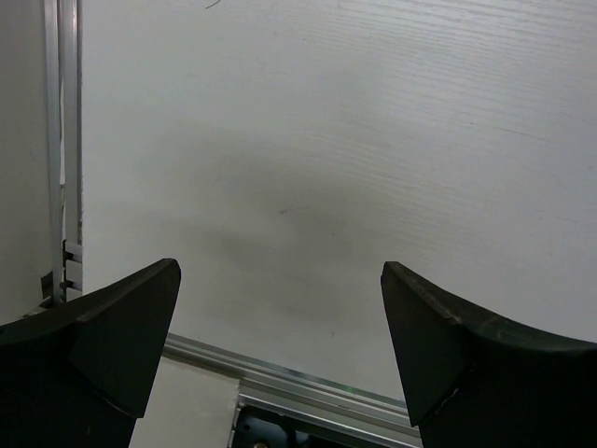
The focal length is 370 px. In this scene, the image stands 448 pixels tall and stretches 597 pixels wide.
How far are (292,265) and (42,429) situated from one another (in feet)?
0.67

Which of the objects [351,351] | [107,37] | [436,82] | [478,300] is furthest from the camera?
[351,351]

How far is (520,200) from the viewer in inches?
8.93

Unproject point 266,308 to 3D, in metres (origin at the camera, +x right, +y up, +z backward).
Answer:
(-0.020, -0.063, -0.287)

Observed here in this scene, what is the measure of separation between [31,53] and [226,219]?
183 millimetres

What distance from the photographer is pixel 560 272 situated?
239 mm

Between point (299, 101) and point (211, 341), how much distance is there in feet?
0.67

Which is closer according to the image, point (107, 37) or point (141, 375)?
point (141, 375)

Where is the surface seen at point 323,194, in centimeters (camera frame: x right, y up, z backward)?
(2.1, 2.2, -24.7)

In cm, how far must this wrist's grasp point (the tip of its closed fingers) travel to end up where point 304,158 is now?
11.1

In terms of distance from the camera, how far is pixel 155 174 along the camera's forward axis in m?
0.26

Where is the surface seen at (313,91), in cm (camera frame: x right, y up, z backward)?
(1.4, 8.3, -22.5)

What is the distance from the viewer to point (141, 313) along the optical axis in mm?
115

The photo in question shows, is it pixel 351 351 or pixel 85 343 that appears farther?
pixel 351 351

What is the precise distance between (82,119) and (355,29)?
0.641 feet

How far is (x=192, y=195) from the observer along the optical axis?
263 mm

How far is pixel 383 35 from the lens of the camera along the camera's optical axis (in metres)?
0.21

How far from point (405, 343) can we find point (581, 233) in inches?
7.26

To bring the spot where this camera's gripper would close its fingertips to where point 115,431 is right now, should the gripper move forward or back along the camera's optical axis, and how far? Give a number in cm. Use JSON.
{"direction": "back", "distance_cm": 5.0}

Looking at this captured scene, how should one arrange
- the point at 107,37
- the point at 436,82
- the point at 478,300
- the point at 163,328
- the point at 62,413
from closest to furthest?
the point at 62,413 → the point at 163,328 → the point at 436,82 → the point at 107,37 → the point at 478,300

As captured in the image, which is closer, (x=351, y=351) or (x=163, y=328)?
(x=163, y=328)

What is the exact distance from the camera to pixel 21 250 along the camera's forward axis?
319mm

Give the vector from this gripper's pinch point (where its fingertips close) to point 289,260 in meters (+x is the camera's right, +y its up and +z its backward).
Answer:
(0.004, -0.008, -0.119)

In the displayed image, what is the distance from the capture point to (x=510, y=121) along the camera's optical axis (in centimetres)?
21.2

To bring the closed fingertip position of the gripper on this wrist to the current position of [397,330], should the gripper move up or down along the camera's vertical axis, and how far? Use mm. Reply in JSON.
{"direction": "down", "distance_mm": 20}

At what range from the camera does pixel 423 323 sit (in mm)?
103

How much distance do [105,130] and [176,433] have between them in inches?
11.05
